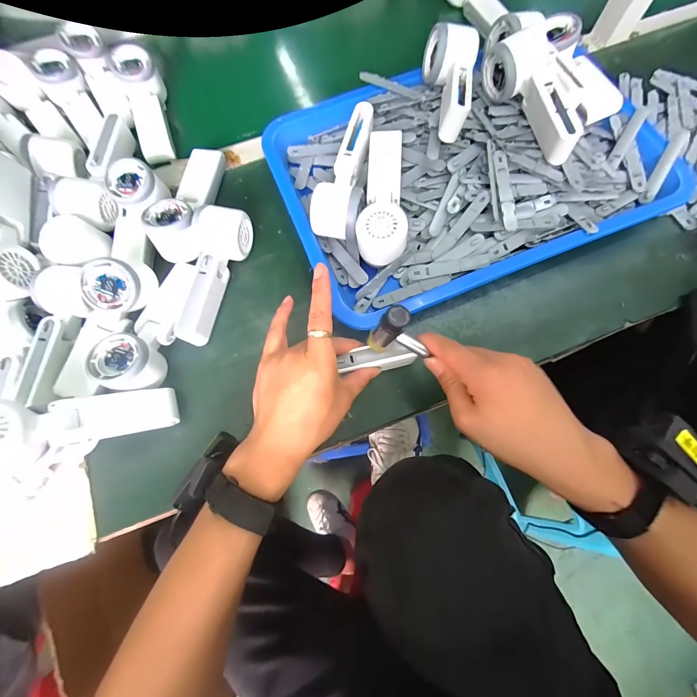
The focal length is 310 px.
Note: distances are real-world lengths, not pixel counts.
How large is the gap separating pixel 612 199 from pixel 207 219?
1.623ft

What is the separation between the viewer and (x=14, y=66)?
44.1cm

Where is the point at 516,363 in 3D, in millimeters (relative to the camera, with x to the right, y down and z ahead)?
(132, 12, 248)

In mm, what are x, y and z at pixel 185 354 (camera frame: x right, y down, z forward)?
(-196, 8, 377)

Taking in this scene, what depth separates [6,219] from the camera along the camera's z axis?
0.348 meters

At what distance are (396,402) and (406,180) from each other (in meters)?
0.279

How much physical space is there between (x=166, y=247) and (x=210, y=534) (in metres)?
0.318

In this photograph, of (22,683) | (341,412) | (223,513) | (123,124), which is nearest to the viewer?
(223,513)

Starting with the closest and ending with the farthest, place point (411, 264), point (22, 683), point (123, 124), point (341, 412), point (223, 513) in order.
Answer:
point (223, 513), point (341, 412), point (411, 264), point (123, 124), point (22, 683)

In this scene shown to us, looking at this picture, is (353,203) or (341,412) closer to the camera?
(341,412)

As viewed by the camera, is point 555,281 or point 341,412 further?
point 555,281

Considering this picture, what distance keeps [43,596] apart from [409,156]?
0.966 m

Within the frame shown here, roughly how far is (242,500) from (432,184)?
400 millimetres

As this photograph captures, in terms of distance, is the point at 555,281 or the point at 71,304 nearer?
the point at 71,304

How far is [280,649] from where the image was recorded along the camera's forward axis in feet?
1.357

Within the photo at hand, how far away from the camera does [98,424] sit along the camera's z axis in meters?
0.305

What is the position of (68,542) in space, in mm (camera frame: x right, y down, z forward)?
(-290, 200, 324)

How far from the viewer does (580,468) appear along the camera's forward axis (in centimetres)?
22.4

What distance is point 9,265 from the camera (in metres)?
0.329

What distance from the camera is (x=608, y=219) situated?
0.377 m

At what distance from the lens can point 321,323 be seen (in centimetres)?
26.5

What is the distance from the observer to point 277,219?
42.4cm

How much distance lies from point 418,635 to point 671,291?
46.8 cm
